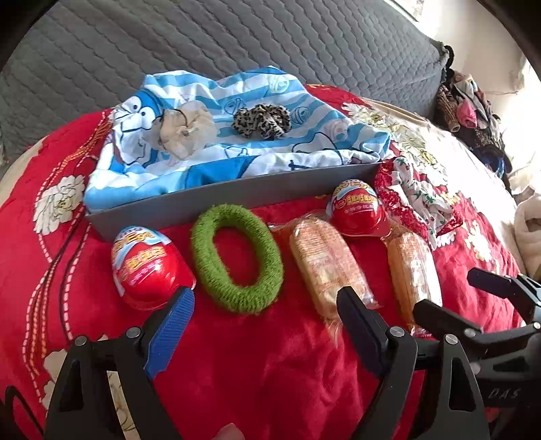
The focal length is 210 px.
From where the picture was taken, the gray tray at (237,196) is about 17.1 centimetres away.
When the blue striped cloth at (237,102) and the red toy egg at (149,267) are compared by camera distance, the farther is the blue striped cloth.
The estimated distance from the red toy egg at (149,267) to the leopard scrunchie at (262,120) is 20.1 centimetres.
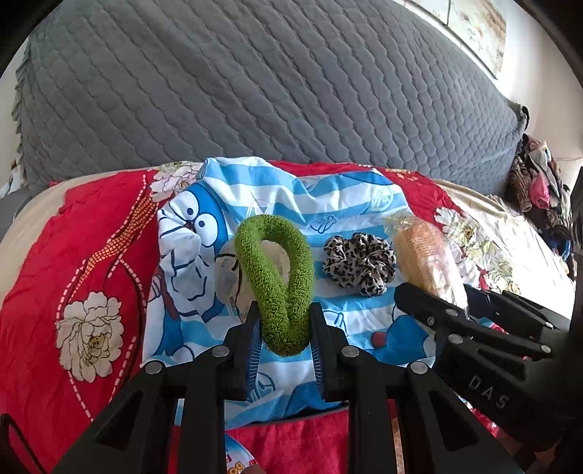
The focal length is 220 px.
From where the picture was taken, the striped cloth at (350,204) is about 25.0 centimetres away.
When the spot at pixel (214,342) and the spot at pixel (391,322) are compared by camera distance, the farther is the spot at pixel (391,322).
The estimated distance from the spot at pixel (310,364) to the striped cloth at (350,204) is 17.6 centimetres.
